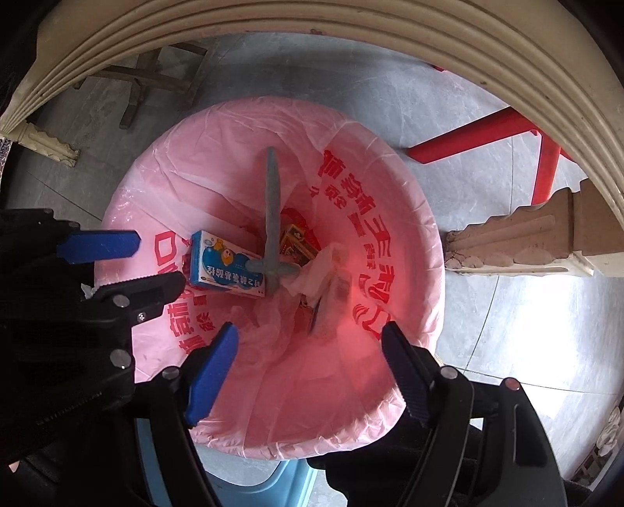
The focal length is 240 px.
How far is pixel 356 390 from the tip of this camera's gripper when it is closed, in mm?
64

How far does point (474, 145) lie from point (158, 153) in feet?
1.32

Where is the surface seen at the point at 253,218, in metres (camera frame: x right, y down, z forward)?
(-0.078, -0.063, 0.324)

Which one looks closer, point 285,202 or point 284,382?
point 284,382

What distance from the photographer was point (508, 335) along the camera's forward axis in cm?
36.5

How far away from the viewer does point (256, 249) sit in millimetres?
349

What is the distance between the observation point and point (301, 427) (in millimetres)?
139

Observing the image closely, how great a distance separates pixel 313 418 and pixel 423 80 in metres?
0.67

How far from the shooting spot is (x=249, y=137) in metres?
0.17

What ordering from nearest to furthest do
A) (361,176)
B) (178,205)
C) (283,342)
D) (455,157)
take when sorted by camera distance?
(361,176)
(178,205)
(283,342)
(455,157)

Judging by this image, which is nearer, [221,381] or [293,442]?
[221,381]

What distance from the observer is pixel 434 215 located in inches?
15.33

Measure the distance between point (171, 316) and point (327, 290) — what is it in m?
0.17

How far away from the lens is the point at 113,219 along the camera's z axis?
0.476 ft

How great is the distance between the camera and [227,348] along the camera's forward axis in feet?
0.33

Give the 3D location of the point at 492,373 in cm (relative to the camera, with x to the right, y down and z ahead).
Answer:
(39.8, 23.9, 36.5)

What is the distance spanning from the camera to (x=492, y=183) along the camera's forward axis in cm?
38.3

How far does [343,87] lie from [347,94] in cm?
2.6

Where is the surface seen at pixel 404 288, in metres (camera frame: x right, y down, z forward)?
(0.063, 0.017, 0.149)

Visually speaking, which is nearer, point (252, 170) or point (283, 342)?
point (252, 170)

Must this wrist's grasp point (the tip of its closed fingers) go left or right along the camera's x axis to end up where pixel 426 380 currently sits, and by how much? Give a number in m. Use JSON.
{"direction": "right", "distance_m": 0.040}

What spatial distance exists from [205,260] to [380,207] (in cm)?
18.9

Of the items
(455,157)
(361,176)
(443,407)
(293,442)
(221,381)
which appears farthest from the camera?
(455,157)

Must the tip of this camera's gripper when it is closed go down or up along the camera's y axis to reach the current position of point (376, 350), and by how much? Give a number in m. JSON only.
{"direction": "down", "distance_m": 0.026}

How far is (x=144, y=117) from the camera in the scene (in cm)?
45.5

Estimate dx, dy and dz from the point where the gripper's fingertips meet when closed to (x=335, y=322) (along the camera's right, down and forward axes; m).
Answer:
(0.028, 0.027, 0.124)

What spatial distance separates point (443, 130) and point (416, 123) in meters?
0.06
